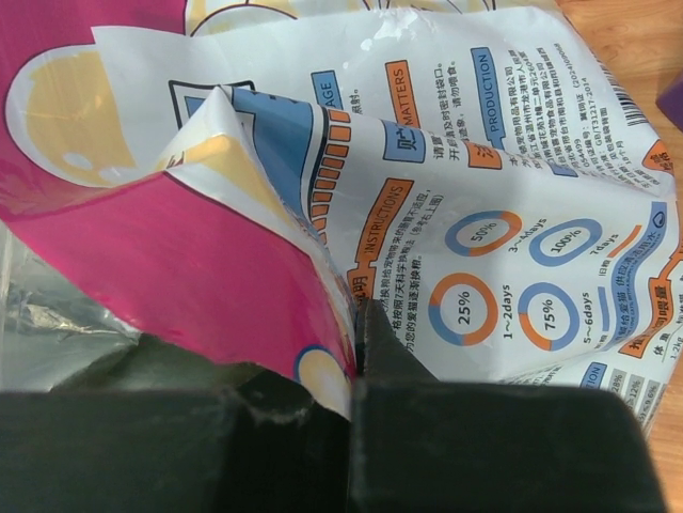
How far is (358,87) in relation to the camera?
16.5cm

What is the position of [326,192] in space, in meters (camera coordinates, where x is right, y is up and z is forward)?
(-0.004, 0.019, 0.138)

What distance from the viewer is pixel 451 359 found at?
0.161 meters

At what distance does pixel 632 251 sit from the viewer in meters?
0.167

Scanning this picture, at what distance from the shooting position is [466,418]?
0.105 ft

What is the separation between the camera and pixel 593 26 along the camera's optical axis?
0.319 meters

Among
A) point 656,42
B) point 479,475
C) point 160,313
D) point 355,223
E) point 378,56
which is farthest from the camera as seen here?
point 656,42

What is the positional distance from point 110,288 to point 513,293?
13.9 cm

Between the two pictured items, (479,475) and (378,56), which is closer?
(479,475)

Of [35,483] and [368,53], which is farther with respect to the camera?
[368,53]

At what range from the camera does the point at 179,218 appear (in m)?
0.083

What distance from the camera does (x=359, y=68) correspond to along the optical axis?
166 mm

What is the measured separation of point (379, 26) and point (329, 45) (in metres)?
0.021

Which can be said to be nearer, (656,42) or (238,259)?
(238,259)

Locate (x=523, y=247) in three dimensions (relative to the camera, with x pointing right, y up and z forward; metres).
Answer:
(0.068, 0.003, 0.166)

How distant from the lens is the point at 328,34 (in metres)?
0.164

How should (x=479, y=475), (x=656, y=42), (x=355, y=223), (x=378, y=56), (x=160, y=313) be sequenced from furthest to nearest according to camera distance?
(x=656, y=42)
(x=378, y=56)
(x=355, y=223)
(x=160, y=313)
(x=479, y=475)

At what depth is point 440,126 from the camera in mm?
169

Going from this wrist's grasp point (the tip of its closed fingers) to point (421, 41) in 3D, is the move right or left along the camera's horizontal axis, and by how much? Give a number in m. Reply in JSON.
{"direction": "right", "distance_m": 0.026}

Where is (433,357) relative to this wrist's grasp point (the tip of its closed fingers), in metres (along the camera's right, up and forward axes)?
(0.028, -0.018, 0.010)

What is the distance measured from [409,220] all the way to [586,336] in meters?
0.085

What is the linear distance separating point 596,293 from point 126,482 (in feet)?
0.583

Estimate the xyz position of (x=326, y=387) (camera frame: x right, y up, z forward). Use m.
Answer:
(-0.003, -0.023, 0.082)

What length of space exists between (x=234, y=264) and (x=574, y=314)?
140 millimetres

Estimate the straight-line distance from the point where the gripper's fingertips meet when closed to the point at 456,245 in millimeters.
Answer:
45

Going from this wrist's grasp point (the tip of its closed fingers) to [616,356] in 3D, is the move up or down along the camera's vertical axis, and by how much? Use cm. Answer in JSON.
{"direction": "down", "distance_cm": 2.3}
